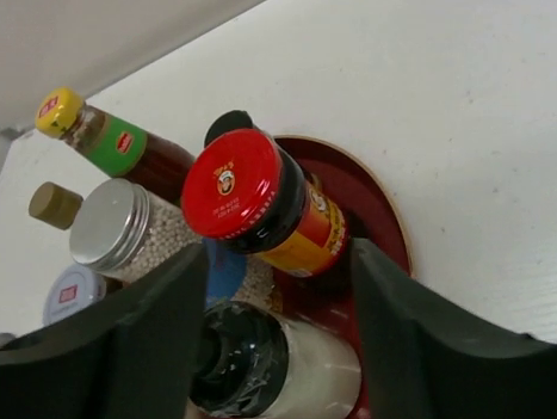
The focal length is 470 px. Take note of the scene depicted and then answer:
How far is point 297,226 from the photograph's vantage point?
26.8 centimetres

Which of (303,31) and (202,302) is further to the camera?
(303,31)

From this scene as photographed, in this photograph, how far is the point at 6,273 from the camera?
0.655 metres

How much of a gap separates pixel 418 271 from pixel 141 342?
10.51 inches

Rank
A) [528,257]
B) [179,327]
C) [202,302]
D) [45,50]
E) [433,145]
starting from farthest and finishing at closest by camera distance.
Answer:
[45,50]
[433,145]
[528,257]
[202,302]
[179,327]

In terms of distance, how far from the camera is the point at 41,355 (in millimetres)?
65

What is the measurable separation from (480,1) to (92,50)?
0.550 m

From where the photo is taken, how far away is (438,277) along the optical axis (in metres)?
0.311

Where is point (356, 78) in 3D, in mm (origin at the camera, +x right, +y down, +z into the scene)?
(72, -121, 426)

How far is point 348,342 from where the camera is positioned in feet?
1.073

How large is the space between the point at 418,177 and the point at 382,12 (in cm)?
18.9

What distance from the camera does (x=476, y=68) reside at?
0.357m

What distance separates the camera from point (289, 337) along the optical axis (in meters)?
0.255

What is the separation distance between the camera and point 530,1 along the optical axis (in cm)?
35.3

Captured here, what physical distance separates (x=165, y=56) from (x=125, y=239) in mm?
443

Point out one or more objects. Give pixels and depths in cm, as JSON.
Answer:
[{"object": "dark red round tray", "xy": [378, 214], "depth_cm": 35.2}, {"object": "green-labelled bottle", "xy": [115, 140], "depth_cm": 31.9}]

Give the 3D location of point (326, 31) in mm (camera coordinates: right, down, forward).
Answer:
(49, -184, 475)

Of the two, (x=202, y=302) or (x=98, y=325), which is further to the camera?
(x=202, y=302)
